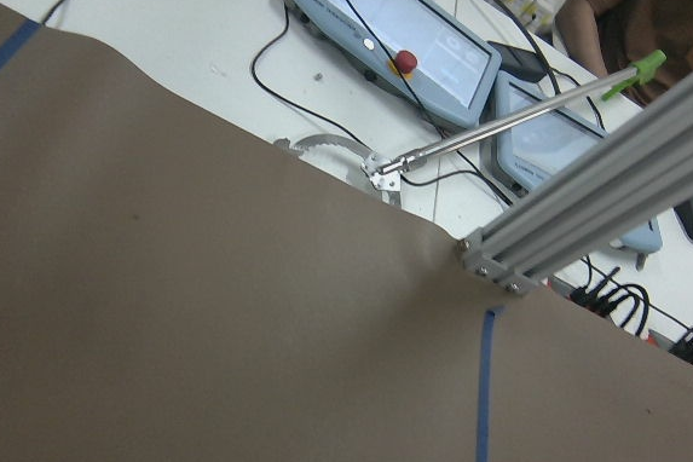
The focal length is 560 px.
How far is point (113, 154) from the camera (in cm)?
34.9
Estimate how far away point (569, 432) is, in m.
0.444
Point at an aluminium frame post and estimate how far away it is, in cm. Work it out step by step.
Location: (584, 203)
Endpoints: (579, 158), (632, 229)
Apparent size = √((632 − 579)² + (229 − 158)²) = 89 px
Actual size ≈ 5.9 cm
Distance from the camera = focal length × actual size / apparent size = 560 × 5.9 / 89 = 37.1 cm
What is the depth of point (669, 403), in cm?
52.7
